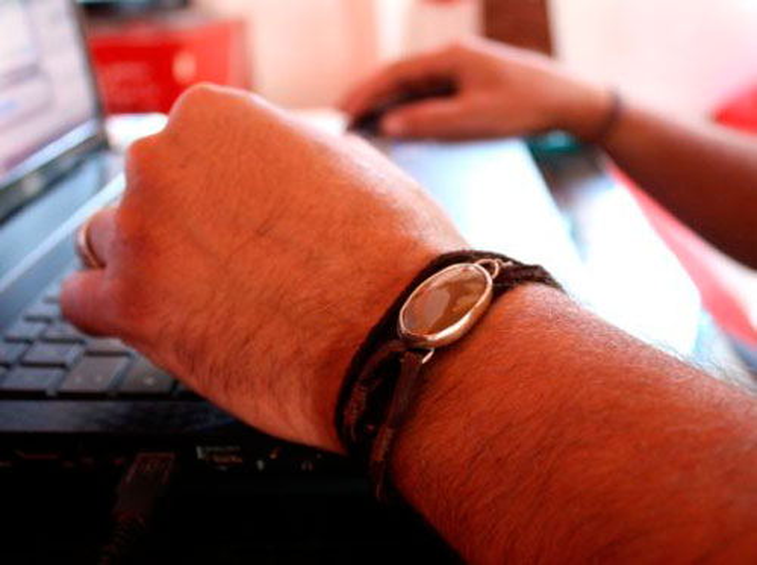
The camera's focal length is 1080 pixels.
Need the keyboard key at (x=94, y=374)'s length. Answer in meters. 0.020 m.
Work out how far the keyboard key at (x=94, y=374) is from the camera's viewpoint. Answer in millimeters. 297 mm.
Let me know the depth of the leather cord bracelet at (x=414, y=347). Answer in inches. 9.7 in.
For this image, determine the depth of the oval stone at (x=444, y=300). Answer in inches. 10.0 in.
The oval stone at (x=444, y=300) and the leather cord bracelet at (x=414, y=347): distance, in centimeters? 1.5 cm.
